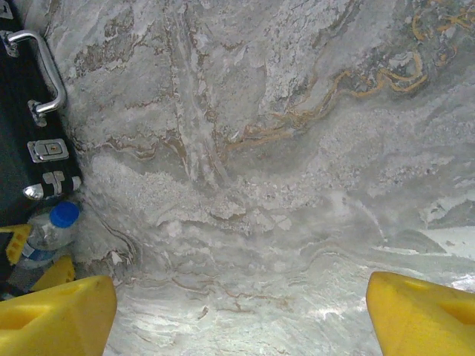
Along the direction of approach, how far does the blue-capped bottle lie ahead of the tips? 0.234 m
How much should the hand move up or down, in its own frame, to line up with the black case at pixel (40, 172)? Down 0.065 m
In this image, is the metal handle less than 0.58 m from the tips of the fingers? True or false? True
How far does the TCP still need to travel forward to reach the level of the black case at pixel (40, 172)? 0.239 m
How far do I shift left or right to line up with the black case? Left 0.232 m
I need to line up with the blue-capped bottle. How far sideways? Left 0.239 m
